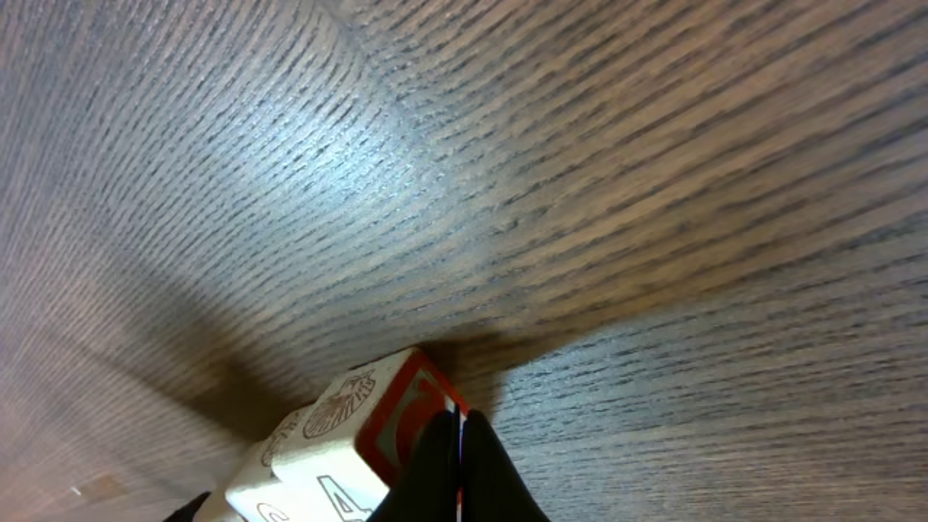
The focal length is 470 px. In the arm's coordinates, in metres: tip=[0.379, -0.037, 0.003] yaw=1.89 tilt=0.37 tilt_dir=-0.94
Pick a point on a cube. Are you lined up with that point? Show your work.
Cube: pixel (345, 451)
Spot straight below the gripper: (481, 382)
Gap right in the image ≈ -0.017 m
Gap up in the image ≈ 0.003 m
Image right, in the arm's axes = (cos(yaw), sin(yaw)) = (cos(1.89), sin(1.89)) = (-0.314, 0.949)
Image up, in the arm's axes = (-sin(yaw), cos(yaw)) = (-0.949, -0.314)
Move = gap right · image right + gap up · image up = -0.017 · (-0.314, 0.949) + 0.003 · (-0.949, -0.314) = (0.002, -0.017) m
Goal = tip + move = (0.379, -0.037) + (0.002, -0.017) = (0.381, -0.054) m
Distance to move = √(0.002² + (-0.017)²) = 0.017 m
Lined up (within 0.02 m)? 0.017 < 0.02, so yes
